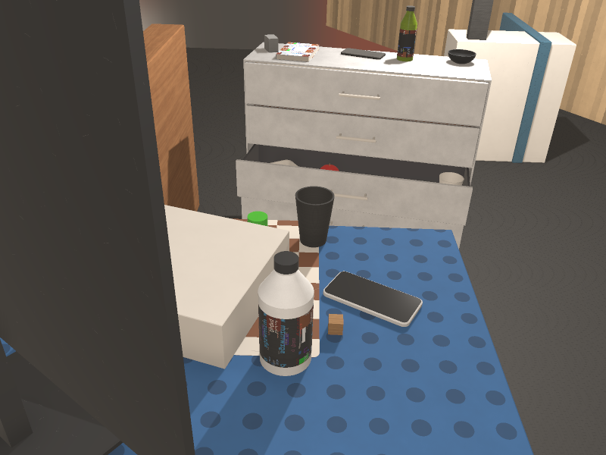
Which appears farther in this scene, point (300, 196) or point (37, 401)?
point (300, 196)

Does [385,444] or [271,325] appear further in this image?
[271,325]

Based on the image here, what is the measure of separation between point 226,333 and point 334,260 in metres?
0.287

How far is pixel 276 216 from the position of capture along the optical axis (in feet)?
7.174

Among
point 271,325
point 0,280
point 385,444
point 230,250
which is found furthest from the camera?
point 230,250

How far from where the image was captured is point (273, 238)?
86.5cm

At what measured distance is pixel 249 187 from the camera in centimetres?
209.4

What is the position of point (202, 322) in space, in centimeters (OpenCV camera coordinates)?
(-12.5, 11.8, 70.4)

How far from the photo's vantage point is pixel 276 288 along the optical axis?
0.671 metres

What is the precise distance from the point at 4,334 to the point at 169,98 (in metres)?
1.645

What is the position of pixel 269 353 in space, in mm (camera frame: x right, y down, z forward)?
(-43, 158, 714)

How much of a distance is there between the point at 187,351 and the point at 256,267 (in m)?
0.149

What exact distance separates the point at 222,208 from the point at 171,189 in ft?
1.784

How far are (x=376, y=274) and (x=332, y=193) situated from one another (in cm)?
15.7

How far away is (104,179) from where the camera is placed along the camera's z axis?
0.305 metres

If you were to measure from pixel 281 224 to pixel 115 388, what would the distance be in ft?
2.097

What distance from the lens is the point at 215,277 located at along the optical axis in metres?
0.779

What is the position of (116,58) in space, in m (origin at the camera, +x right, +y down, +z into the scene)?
(-0.084, -0.076, 0.254)

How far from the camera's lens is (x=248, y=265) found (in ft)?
2.641

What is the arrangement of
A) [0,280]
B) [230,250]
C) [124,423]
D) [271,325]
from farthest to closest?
[230,250] → [271,325] → [0,280] → [124,423]

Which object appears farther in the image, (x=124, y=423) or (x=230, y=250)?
(x=230, y=250)

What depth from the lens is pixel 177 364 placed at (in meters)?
0.349

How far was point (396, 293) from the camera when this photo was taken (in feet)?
2.832
